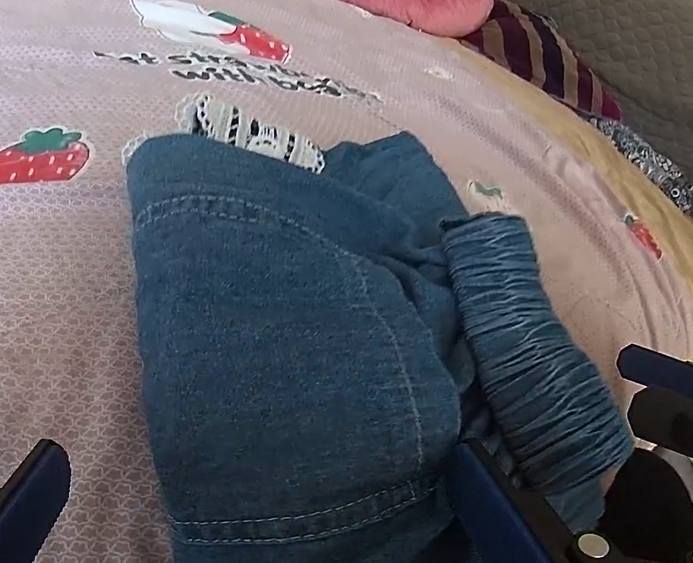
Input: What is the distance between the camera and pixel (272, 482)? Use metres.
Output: 0.096 m from the camera.
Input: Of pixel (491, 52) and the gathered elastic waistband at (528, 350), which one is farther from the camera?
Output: My answer is pixel (491, 52).
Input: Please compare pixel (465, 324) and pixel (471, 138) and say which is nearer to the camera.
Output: Pixel (465, 324) is nearer.
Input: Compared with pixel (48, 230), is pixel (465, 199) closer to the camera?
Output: no
